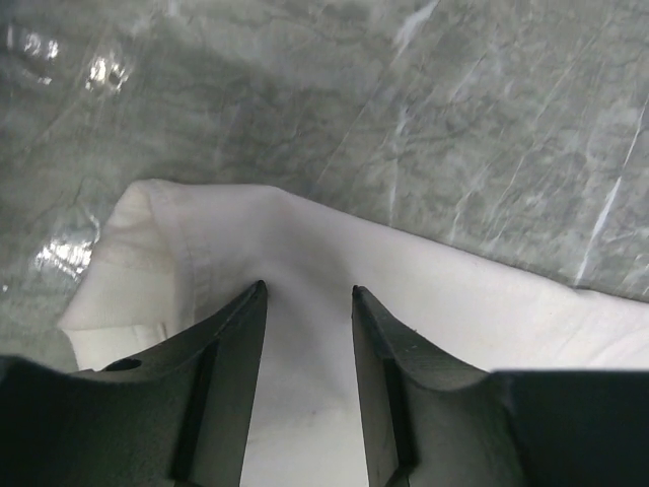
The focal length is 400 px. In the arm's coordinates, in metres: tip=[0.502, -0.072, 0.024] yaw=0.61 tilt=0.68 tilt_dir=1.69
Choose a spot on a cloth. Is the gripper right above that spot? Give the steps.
Cloth: at (456, 304)
Where the gripper would land: (299, 282)
Offset right in the picture ≈ 0.079 m
Offset up in the picture ≈ -0.022 m
Picture right, in the arm's axes = (cos(yaw), sin(yaw)) = (cos(0.61), sin(0.61)) = (0.820, 0.573)
Picture up, in the arm's axes = (-sin(yaw), cos(yaw)) = (-0.573, 0.820)
Move = offset right × picture right + offset up × picture up = 0.079 × (0.820, 0.573) + (-0.022) × (-0.573, 0.820) = (0.077, 0.027) m
Target = tip + move = (0.502, -0.072) + (0.077, 0.027) = (0.579, -0.045) m
Distance to move = √(0.077² + 0.027²) = 0.082 m
Lined up (within 0.02 m)? 0.082 ≥ 0.02, so no
